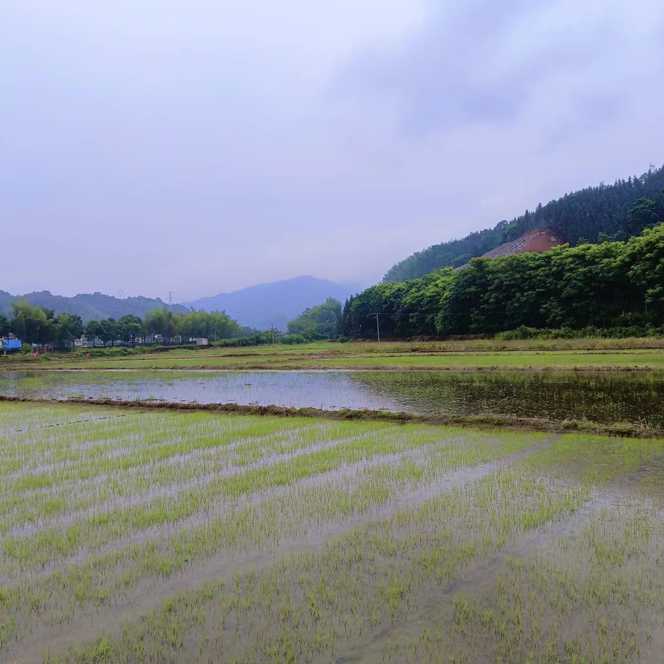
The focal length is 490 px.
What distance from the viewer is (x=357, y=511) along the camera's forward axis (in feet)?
17.6

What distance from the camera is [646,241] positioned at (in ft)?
110

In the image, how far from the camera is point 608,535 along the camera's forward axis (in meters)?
4.47

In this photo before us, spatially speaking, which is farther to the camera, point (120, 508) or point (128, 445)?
point (128, 445)

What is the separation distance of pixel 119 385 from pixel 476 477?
20592 mm

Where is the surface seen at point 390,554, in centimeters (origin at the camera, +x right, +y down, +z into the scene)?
(51, 193, 425)

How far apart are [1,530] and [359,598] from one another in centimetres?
406

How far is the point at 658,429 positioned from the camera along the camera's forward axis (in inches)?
334

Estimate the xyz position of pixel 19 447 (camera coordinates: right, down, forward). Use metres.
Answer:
(-6.17, 2.27, 9.66)

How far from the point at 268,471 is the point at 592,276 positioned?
38.9 meters

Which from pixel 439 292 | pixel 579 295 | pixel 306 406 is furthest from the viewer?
pixel 439 292

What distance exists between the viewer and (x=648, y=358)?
64.4 feet

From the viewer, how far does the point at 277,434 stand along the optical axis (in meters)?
10.0

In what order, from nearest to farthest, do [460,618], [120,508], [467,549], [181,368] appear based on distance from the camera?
[460,618]
[467,549]
[120,508]
[181,368]

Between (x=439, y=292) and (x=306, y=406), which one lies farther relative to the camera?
(x=439, y=292)

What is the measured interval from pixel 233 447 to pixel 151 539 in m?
4.17

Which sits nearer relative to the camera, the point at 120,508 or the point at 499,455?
the point at 120,508

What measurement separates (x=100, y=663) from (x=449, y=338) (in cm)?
5020

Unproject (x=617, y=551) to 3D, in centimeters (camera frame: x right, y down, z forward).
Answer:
(241, 186, 414)

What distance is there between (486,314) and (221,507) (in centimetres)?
4567

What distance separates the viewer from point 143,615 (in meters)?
3.43

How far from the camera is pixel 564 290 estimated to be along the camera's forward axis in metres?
40.2

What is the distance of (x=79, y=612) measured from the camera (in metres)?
3.49
